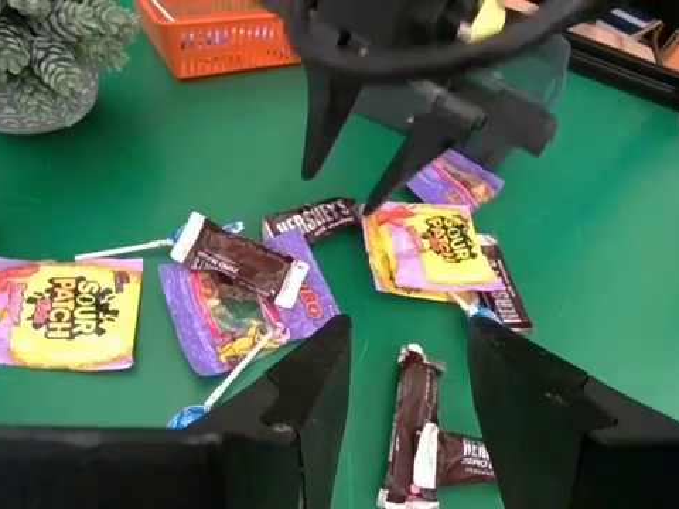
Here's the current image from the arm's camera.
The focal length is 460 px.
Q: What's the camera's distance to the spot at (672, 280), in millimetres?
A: It's 369 millimetres away.
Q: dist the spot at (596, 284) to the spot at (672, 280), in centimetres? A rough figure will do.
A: ~8 centimetres
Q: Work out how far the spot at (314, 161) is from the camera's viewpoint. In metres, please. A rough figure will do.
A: The spot at (314, 161) sits about 0.29 metres away.
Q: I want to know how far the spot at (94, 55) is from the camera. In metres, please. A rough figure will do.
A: About 0.28 metres from the camera.
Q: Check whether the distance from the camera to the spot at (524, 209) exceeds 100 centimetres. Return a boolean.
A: False
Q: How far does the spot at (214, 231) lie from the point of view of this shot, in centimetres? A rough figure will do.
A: Somewhere near 28 centimetres.
